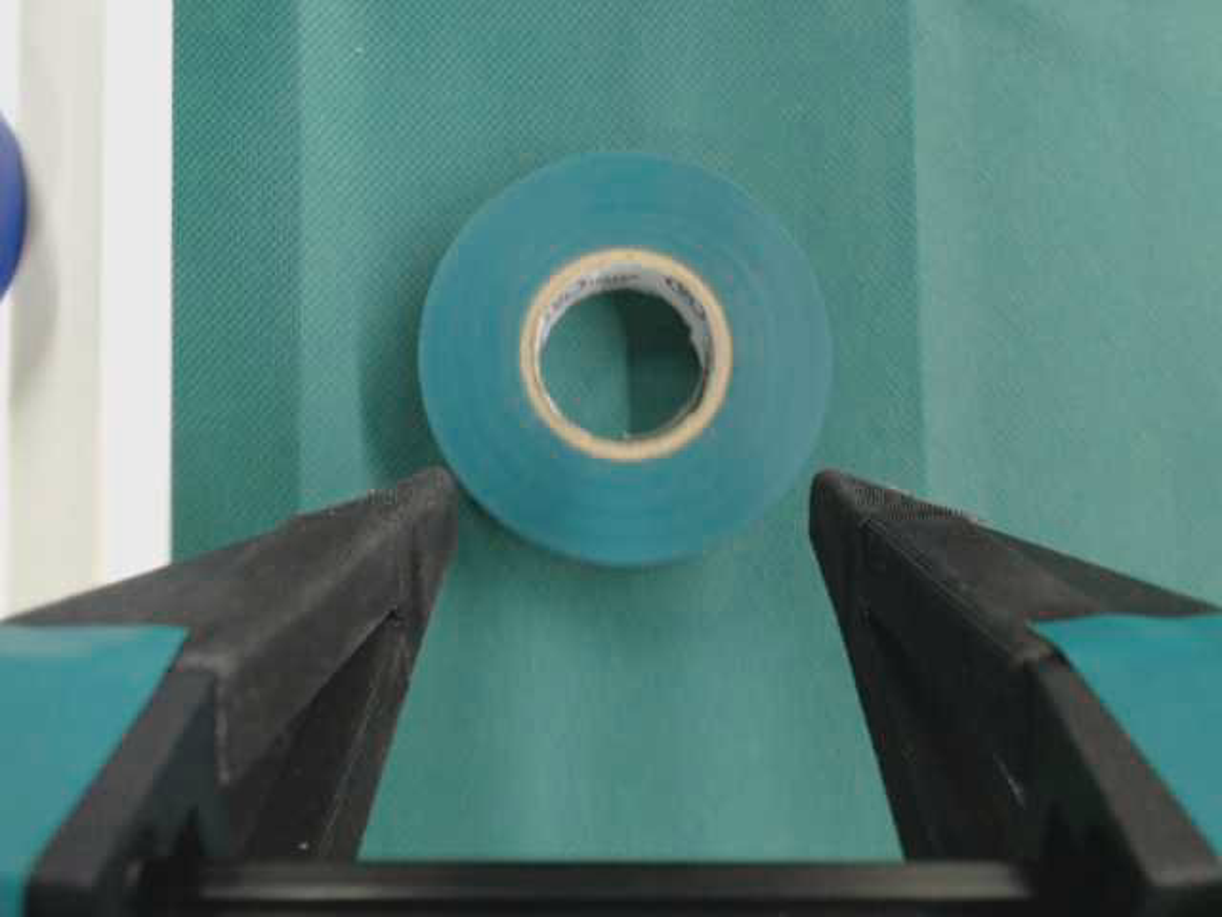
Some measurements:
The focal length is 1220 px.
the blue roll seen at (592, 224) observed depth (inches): 8.4
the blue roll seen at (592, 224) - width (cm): 7.2
